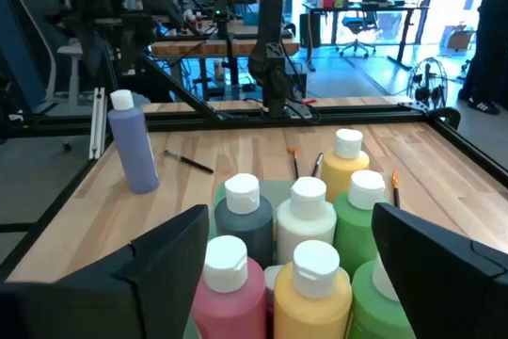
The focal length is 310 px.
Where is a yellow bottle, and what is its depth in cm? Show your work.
Pixel: (313, 292)
Opposite edges: (275, 289), (350, 289)
Apparent span = 350 - 275 = 75 px
Physical span ~ 4.6 cm
Depth = focal length * physical span / apparent span = 310 * 4.6 / 75 = 19.0 cm
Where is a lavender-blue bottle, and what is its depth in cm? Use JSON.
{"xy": [125, 117], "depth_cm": 43.1}
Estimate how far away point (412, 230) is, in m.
0.084
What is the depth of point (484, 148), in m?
2.359
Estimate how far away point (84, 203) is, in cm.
48.0
